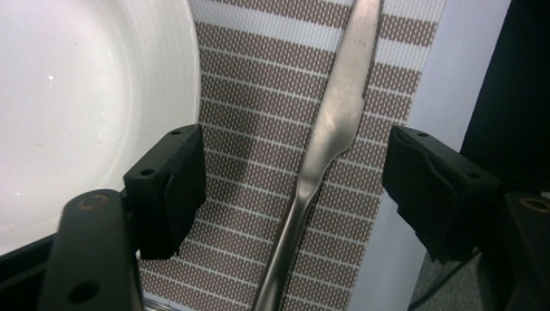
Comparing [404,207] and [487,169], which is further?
[487,169]

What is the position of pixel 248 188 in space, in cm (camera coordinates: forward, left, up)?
(15.0, 1.4, -1.7)

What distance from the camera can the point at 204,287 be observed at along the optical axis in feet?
0.52

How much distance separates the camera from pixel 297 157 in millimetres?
145

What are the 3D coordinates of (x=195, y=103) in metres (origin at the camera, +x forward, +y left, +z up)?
(0.114, 0.032, 0.021)

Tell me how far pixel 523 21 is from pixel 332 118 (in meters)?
0.10

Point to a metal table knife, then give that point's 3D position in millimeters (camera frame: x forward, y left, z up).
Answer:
(331, 122), at (138, -28, 16)

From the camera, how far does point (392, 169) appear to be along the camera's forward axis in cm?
10.0

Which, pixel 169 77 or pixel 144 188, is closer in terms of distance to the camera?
pixel 144 188

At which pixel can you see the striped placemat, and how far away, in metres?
(260,149), 0.147 metres

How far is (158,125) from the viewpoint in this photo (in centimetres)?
12.6

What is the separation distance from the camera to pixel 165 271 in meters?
0.16

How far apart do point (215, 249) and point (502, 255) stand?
0.418 ft

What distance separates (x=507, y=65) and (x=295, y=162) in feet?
0.36

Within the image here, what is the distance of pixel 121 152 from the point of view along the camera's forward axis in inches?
5.80

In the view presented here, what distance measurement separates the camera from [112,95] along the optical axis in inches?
5.88

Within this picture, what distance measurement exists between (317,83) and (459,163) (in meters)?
0.08

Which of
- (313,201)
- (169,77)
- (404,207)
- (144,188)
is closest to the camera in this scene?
(144,188)

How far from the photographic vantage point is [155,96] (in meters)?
0.12
